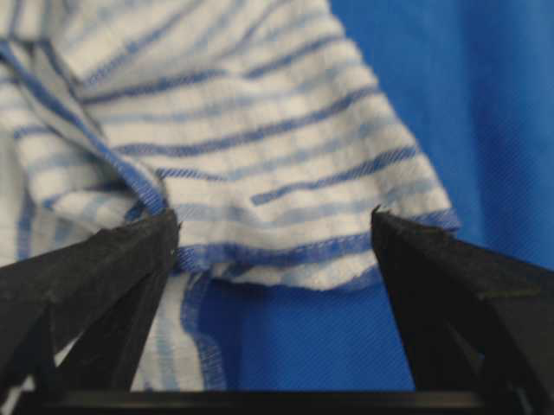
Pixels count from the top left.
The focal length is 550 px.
Input: Guess how far the towel seen at [252, 130] is from the lens. Tell me briefly.
Output: Somewhere near 21.1 centimeters.
Input: distance from the point at [188, 352] to the point at [277, 340]? Tell me briefly.
Output: approx 3.1 centimeters
Input: Need depth of the point at [516, 90] from the camera. Tell me briefly.
Output: That's 22.3 centimeters.
